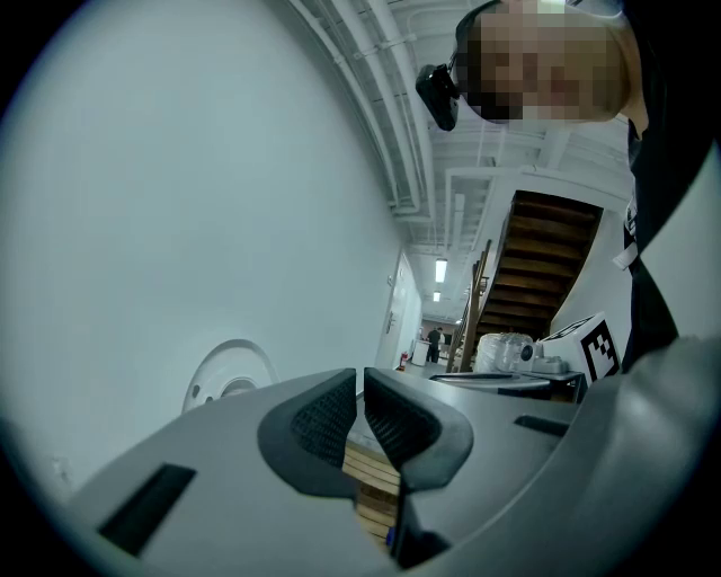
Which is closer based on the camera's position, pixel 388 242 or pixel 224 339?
pixel 224 339

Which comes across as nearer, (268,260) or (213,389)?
(213,389)

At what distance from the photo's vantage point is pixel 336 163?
1.008 m

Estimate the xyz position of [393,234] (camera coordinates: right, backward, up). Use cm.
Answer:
(49.1, -234.9, 73.2)

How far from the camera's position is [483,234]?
231.2 centimetres

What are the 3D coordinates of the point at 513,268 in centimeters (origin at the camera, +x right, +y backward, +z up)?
(222.6, -196.6, 25.1)

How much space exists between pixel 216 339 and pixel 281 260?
0.424 metres

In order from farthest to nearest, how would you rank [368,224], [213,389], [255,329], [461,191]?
[461,191], [368,224], [255,329], [213,389]

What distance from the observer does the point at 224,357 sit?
0.481 meters

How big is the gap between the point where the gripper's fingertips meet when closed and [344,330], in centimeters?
130.4

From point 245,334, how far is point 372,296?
1.425 metres

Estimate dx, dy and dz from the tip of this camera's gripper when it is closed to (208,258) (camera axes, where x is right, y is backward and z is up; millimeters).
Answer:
(-508, -345, 145)

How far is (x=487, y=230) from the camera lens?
7.198ft

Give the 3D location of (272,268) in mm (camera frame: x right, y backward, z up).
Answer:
(-384, -700, 77)

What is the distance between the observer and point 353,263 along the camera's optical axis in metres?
1.393

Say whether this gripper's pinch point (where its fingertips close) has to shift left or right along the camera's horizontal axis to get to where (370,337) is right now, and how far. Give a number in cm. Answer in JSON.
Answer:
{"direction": "right", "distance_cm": 11.9}

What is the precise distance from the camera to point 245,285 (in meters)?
0.589

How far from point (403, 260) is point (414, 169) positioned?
1.726 m

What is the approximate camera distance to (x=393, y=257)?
2.460m

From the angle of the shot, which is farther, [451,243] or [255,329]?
[451,243]

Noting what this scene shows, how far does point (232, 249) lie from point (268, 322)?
1.150 feet

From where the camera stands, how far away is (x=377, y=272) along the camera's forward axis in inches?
76.33

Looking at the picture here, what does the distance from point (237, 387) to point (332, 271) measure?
848 mm

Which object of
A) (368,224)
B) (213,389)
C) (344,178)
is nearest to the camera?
(213,389)

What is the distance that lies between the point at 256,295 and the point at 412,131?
1693mm

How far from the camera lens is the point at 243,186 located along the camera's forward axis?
1.703ft

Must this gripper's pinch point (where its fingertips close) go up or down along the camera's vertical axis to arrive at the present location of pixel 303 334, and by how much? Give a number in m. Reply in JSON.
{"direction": "down", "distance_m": 0.222}
